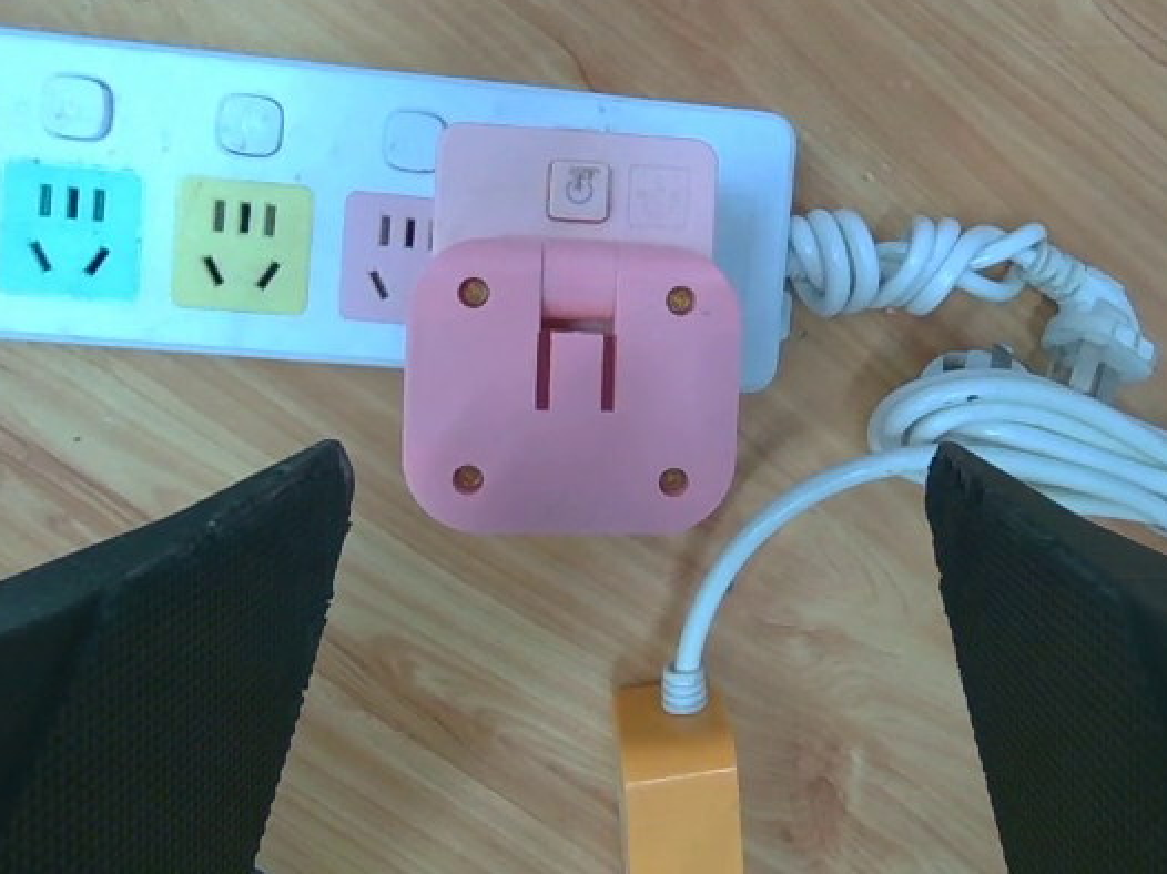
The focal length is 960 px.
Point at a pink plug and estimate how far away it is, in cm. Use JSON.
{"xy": [575, 318], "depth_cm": 18.6}
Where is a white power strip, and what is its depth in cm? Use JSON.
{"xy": [92, 165], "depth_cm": 23.8}
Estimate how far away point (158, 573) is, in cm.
9.4
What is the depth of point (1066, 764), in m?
0.095
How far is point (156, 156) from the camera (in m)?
0.241
